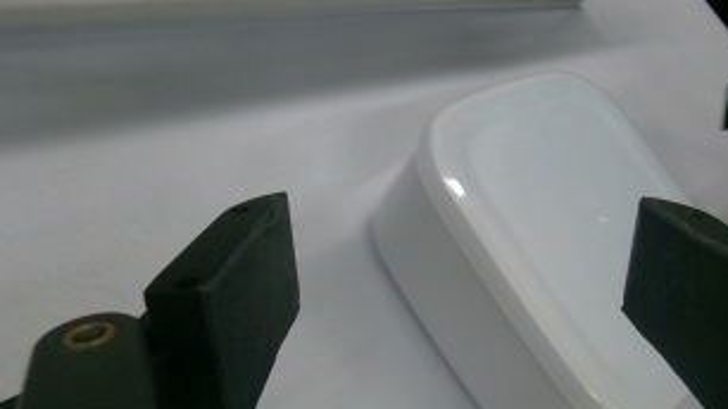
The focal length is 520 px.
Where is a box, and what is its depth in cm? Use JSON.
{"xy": [543, 243], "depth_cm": 16.2}
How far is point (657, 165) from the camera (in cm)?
21.8
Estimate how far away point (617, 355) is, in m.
0.16
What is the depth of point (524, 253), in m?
0.16
